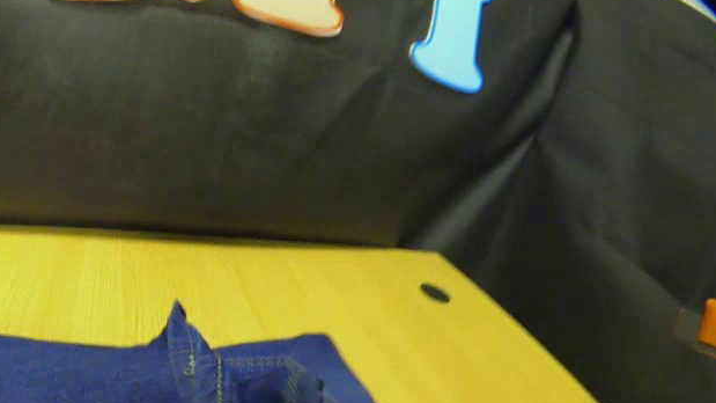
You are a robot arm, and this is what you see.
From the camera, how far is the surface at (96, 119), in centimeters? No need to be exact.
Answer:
I'd say 32 cm.
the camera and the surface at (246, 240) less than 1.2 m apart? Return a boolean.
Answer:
true
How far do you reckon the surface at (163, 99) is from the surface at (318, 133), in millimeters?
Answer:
~203 mm
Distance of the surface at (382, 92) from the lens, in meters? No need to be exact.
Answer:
0.51 m, roughly.
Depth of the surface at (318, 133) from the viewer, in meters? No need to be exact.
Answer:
I'd say 0.48 m.
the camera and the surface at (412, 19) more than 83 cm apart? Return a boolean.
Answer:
false
